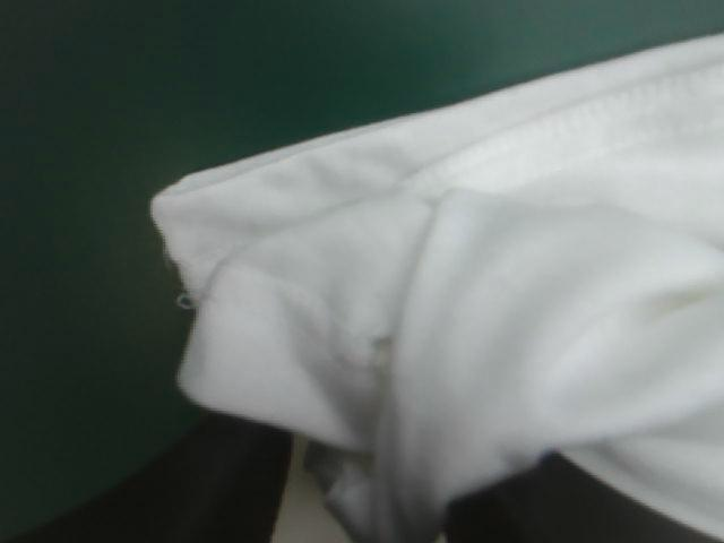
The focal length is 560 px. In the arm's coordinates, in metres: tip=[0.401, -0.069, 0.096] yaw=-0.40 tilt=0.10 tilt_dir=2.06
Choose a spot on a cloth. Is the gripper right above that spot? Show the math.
Cloth: pixel (543, 284)
Where the gripper would land: (366, 373)
Gap right in the picture ≈ 0.036 m
Gap up in the picture ≈ 0.024 m
Picture right, in the arm's axes = (cos(yaw), sin(yaw)) = (cos(-0.40), sin(-0.40)) = (0.921, -0.389)
Picture up, in the arm's axes = (-sin(yaw), cos(yaw)) = (0.389, 0.921)
Move = gap right × picture right + gap up × picture up = 0.036 × (0.921, -0.389) + 0.024 × (0.389, 0.921) = (0.042, 0.008) m
Target = tip + move = (0.401, -0.069) + (0.042, 0.008) = (0.443, -0.061) m
Length of the move = √(0.042² + 0.008²) = 0.043 m
Lined up (within 0.02 m)? 0.043 ≥ 0.02, so no
